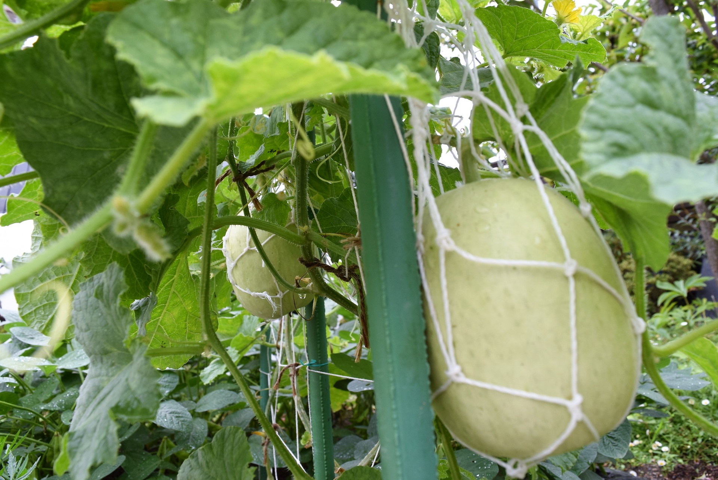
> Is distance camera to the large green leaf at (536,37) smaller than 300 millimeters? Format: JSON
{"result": false}
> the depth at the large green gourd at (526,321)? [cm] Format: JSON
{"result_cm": 43.4}
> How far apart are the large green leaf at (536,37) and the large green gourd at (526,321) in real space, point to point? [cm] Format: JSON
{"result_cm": 33.8}
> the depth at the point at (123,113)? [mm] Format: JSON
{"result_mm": 491}
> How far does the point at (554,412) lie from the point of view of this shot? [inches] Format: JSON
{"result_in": 17.1}
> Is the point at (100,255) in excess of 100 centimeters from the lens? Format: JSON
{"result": false}
